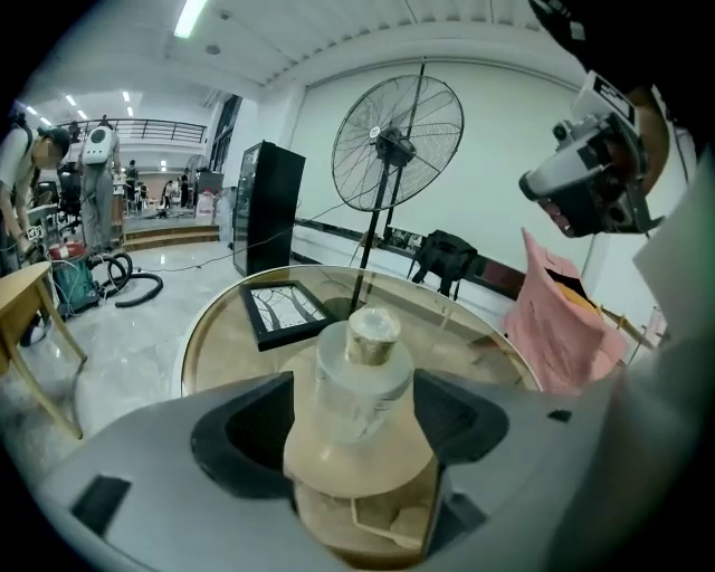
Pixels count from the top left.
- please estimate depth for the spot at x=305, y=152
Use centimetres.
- Depth: 185.5 cm.
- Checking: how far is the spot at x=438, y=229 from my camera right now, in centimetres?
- The camera is 135.3 cm from the spot at x=438, y=229.
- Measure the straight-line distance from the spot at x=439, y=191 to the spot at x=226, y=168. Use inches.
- Roughly 179.3 in.
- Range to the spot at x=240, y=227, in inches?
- Close to 46.3 in.
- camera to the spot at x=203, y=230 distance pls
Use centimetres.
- Close to 211.3 cm.
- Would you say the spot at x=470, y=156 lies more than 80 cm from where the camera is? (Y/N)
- Y
